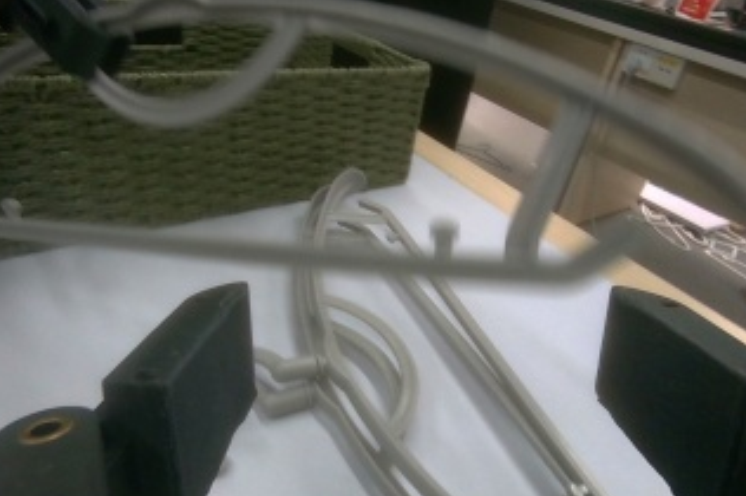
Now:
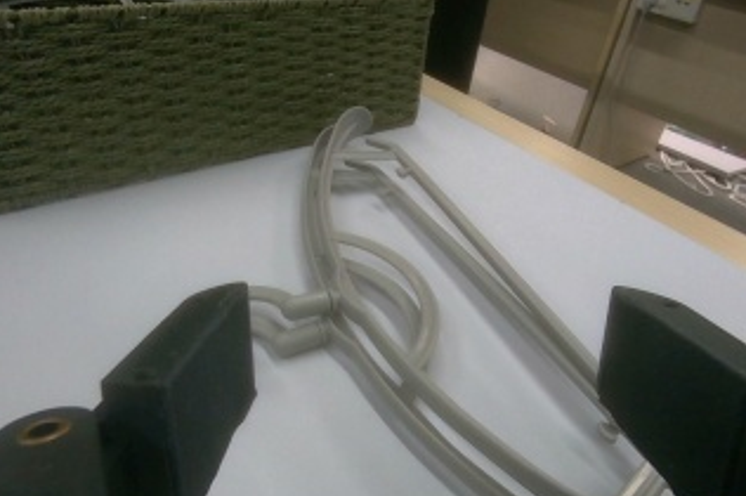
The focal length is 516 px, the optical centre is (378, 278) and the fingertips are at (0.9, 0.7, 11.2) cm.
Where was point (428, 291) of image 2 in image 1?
[409, 358]
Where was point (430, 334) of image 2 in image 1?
[409, 401]
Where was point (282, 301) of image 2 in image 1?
[272, 363]
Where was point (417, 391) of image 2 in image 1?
[393, 458]
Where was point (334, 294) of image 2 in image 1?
[321, 359]
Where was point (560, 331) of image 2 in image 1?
[530, 406]
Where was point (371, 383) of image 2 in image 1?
[352, 448]
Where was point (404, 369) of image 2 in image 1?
[381, 435]
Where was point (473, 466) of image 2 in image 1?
out of view
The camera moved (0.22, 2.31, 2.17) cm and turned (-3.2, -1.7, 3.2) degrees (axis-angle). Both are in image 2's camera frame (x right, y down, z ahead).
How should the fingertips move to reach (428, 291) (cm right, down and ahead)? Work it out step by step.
Match in image 1: (409, 358)
Lens distortion: small
Without the rotation = (409, 358) rotated by (3.2, 1.7, -3.2) degrees = (428, 327)
Shift in y = 327 - 291 = 36 px
Pixels from centre = 327 - 278 = 49 px
Depth = (focal length * move down - pixels from centre * move ahead) / shift = (516 * 2.31 - 49 * 2.17) / 36 = (1191.96 - 106.33) / 36 = 1085.63 / 36 = 30.2 cm
Right of the camera = (x - centre x) * depth / focal length = (428 - 378) * 30.2 / 516 = 2.9 cm
Down from the camera = (y - centre y) * depth / focal length = (291 - 278) * 30.2 / 516 = 0.8 cm
From the fingertips = (right, down, depth) - fingertips = (2.9, 0.8, 30.2) - (0.9, 0.7, 11.2) = (2.0, 0.1, 19.0) cm
If I closed now, would that point be between the fingertips? no
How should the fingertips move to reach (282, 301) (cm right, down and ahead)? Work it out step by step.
Match in image 1: (272, 363)
Lens distortion: small
Without the rotation = (272, 363) rotated by (3.2, 1.7, -3.2) degrees = (293, 339)
Shift in y = 339 - 301 = 38 px
Pixels from centre = 339 - 278 = 61 px
Depth = (focal length * move down - pixels from centre * move ahead) / shift = (516 * 2.31 - 61 * 2.17) / 38 = (1191.96 - 132.37) / 38 = 1059.59 / 38 = 27.9 cm
Right of the camera = (x - centre x) * depth / focal length = (282 - 378) * 27.9 / 516 = -5.2 cm
Down from the camera = (y - centre y) * depth / focal length = (301 - 278) * 27.9 / 516 = 1.2 cm
From the fingertips = (right, down, depth) - fingertips = (-5.2, 1.2, 27.9) - (0.9, 0.7, 11.2) = (-6.1, 0.5, 16.7) cm
If I closed now, would that point be between the fingertips? no
